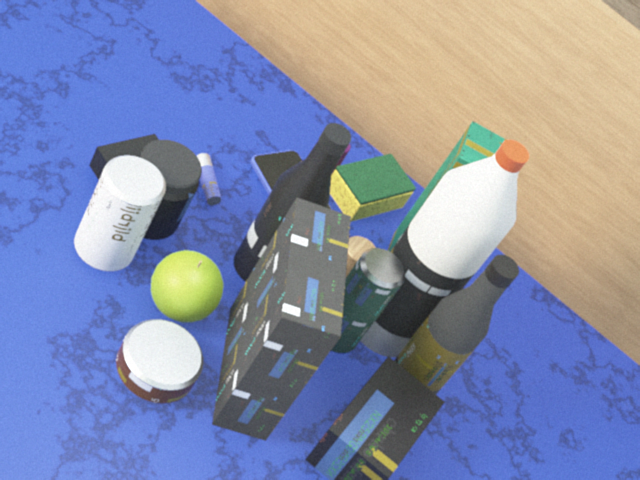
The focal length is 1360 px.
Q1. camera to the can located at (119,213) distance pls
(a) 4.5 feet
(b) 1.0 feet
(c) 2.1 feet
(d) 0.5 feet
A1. a

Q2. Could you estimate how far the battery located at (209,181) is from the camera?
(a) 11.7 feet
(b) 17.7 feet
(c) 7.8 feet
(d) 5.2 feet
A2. d

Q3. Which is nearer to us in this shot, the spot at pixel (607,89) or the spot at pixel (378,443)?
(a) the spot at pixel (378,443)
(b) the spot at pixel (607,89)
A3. a

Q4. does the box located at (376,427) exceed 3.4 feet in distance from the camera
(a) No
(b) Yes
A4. b

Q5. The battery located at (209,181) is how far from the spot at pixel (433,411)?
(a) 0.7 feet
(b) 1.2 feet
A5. b

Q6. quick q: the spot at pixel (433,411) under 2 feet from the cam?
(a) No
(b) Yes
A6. a

